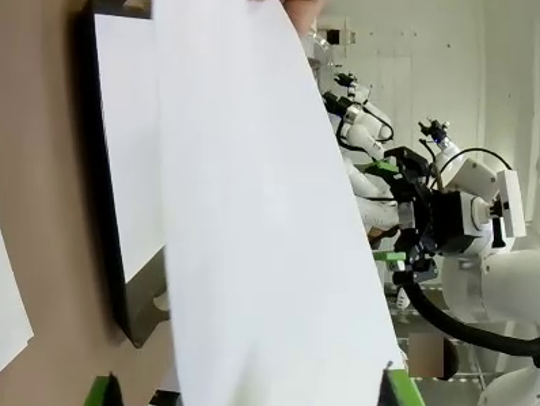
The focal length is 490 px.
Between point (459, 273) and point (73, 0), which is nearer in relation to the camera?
point (73, 0)

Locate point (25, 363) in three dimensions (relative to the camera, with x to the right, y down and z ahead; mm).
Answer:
(-204, 132, 358)

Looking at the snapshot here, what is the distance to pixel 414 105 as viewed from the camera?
471.5 cm

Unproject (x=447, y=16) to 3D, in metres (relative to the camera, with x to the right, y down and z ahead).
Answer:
(1.749, -1.834, 4.386)

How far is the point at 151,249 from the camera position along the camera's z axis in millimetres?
607

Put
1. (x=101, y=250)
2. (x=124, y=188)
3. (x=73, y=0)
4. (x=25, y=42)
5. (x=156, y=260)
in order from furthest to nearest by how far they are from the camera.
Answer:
(x=156, y=260), (x=124, y=188), (x=101, y=250), (x=73, y=0), (x=25, y=42)

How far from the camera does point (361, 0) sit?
4421mm

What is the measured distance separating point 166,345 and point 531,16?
376.6 centimetres

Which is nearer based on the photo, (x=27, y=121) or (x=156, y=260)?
(x=27, y=121)

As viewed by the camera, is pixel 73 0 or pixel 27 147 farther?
pixel 73 0

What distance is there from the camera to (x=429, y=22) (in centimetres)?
442.4

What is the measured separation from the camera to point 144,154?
1.908 feet

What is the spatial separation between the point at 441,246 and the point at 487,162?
120mm

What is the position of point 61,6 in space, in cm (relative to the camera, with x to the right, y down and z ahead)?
(-18.8, -18.4, 39.9)

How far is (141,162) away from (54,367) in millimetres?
268

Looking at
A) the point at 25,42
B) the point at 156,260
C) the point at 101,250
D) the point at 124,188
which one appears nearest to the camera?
the point at 25,42

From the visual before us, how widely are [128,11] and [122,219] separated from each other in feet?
0.780

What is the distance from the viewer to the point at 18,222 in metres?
0.357

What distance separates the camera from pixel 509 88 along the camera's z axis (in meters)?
3.930

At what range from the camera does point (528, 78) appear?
11.358 ft

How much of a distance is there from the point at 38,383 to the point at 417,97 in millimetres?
4779

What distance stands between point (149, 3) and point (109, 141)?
0.203 metres

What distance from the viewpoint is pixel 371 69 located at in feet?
15.244
